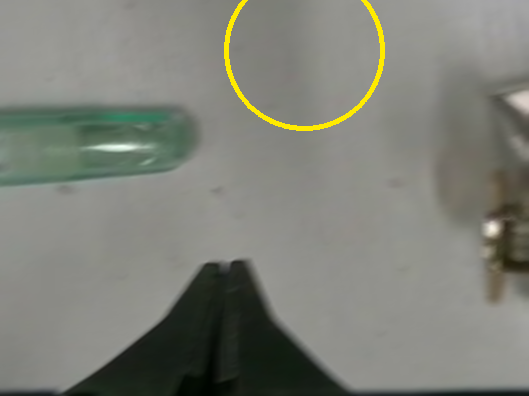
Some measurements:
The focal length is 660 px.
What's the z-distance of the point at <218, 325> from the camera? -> About 10.4 cm
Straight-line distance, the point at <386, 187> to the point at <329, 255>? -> About 3.3 cm
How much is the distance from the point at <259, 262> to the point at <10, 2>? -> About 13.1 cm
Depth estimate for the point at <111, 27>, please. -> About 22.8 cm
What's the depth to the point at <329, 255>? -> About 24.2 cm
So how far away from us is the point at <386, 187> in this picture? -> About 23.0 cm
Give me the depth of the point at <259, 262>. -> About 24.8 cm
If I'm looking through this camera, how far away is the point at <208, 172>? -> About 23.9 cm
